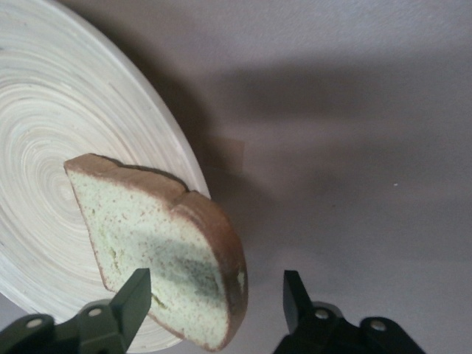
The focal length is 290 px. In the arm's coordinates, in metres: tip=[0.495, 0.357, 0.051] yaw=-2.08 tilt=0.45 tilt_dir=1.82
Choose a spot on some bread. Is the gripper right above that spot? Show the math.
Bread: pixel (144, 221)
Where the gripper would land: (219, 282)
Error right in the picture ≈ -0.041 m
Error up in the picture ≈ 0.036 m
Picture right, in the arm's axes = (cos(yaw), sin(yaw)) = (cos(-2.08), sin(-2.08)) = (-0.487, -0.873)
Picture up, in the arm's axes = (-sin(yaw), cos(yaw)) = (0.873, -0.487)
Move = error right × picture right + error up × picture up = -0.041 × (-0.487, -0.873) + 0.036 × (0.873, -0.487) = (0.051, 0.018) m
Target = tip + move = (0.495, 0.357) + (0.051, 0.018) = (0.546, 0.375) m
Length of the move = √(0.051² + 0.018²) = 0.054 m
Lined up (within 0.02 m)? 0.054 ≥ 0.02, so no
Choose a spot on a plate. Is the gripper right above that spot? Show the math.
Plate: pixel (74, 97)
Where the gripper would land: (219, 282)
Error right in the picture ≈ -0.110 m
Error up in the picture ≈ 0.095 m
Picture right, in the arm's axes = (cos(yaw), sin(yaw)) = (cos(-2.08), sin(-2.08)) = (-0.487, -0.873)
Picture up, in the arm's axes = (-sin(yaw), cos(yaw)) = (0.873, -0.487)
Move = error right × picture right + error up × picture up = -0.110 × (-0.487, -0.873) + 0.095 × (0.873, -0.487) = (0.137, 0.050) m
Target = tip + move = (0.495, 0.357) + (0.137, 0.050) = (0.632, 0.407) m
Length of the move = √(0.137² + 0.050²) = 0.146 m
Lined up (within 0.02 m)? 0.146 ≥ 0.02, so no
